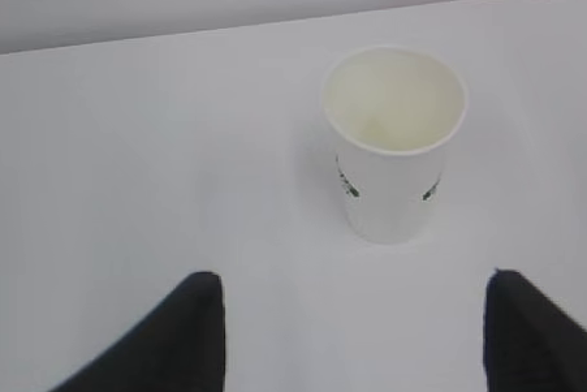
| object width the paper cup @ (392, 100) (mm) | 67 |
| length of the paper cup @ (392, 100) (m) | 0.125 |
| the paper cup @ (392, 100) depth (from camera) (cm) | 42.3 |
